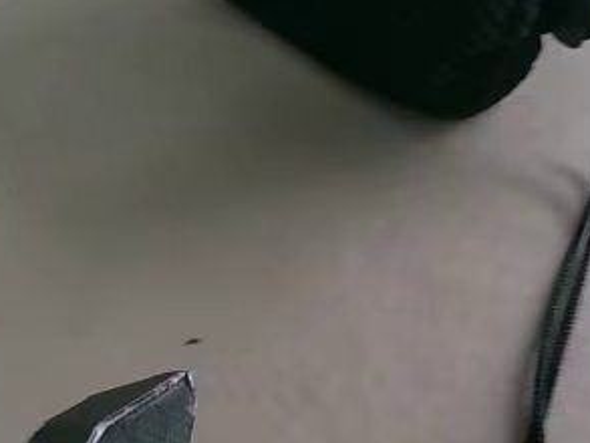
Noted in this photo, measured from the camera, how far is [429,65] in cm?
20.4

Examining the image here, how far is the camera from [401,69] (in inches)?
8.30

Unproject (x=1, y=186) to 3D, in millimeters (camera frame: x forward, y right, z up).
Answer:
(201, -70, 8)

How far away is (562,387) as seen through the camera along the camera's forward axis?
15.7 centimetres

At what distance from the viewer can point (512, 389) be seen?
0.157 m

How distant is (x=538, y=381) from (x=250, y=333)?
61 millimetres

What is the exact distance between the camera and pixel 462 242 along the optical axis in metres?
0.186

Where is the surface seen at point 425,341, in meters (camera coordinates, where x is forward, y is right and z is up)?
(0.166, 0.028, -0.026)

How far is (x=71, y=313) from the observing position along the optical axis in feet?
0.569

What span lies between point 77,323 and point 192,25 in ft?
0.363

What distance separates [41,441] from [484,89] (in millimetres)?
161

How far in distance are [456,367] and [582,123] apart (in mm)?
89

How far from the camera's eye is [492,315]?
171 millimetres

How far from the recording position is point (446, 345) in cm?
16.5

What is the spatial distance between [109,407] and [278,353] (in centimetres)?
8.4

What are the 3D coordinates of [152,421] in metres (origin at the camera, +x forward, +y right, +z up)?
(0.087, -0.016, -0.022)

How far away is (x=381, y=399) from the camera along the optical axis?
0.156 meters

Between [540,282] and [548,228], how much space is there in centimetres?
1.8
